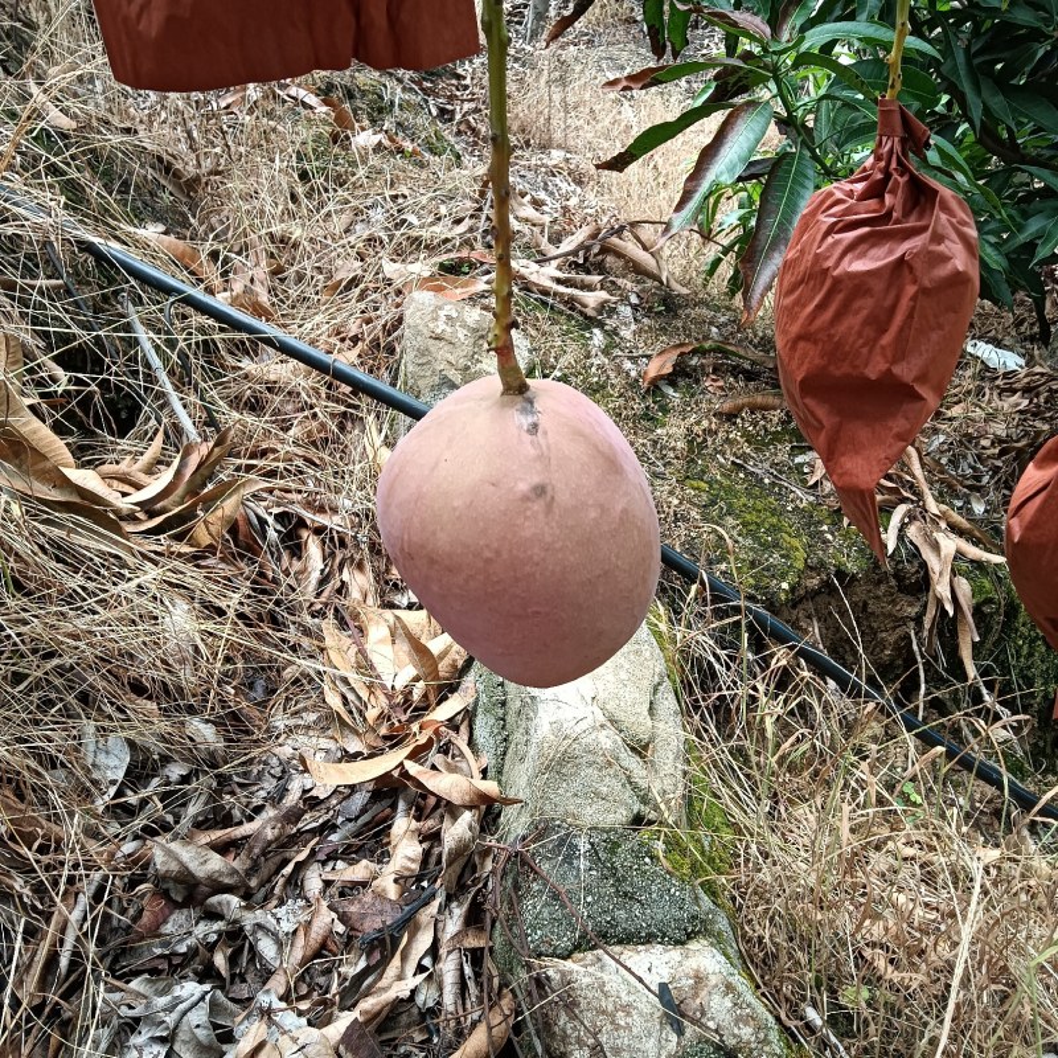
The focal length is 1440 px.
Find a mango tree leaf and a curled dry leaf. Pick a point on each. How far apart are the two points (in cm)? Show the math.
Mango tree leaf: at (775, 225), depth ≈ 105.0 cm
Curled dry leaf: at (368, 765), depth ≈ 115.2 cm
Gap in the image plane ≈ 51.2 cm
Depth gap = 115.2 - 105.0 = 10.2 cm
Straight-line distance = √(gap in the image plane² + depth gap²) = √(51.2² + 10.2²) = 52.2 cm
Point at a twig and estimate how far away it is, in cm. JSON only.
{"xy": [160, 374], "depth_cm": 137.8}
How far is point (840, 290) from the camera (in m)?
0.61
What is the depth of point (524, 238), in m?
1.80
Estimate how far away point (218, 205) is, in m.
1.74
